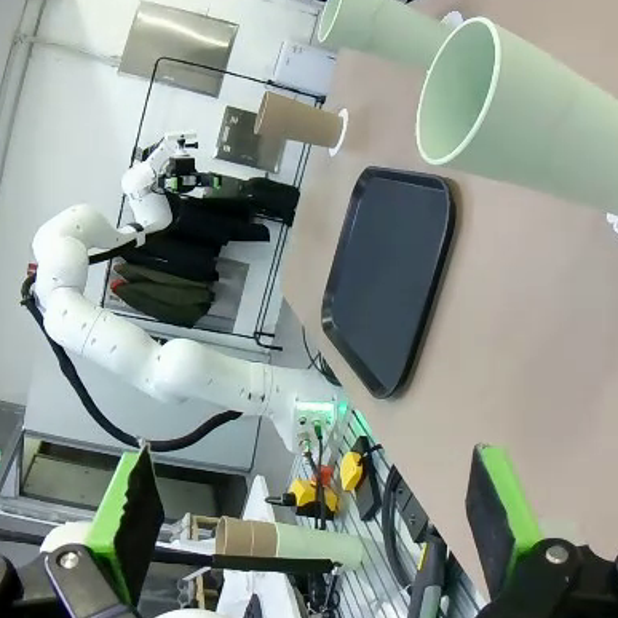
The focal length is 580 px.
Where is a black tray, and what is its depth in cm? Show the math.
Position in the image: (400, 219)
Opposite edges: (358, 375), (413, 173)
Apparent size = sqrt((413 - 358)^2 + (375 - 173)^2) = 209 px
True size: about 26.5 cm
Distance from the camera = focal length * true size / apparent size = 580 * 26.5 / 209 = 73.5 cm
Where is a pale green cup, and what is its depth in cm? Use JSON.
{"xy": [507, 114], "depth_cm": 26.5}
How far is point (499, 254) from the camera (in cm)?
50.1
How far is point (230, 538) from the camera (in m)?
0.88
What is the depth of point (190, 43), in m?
4.03
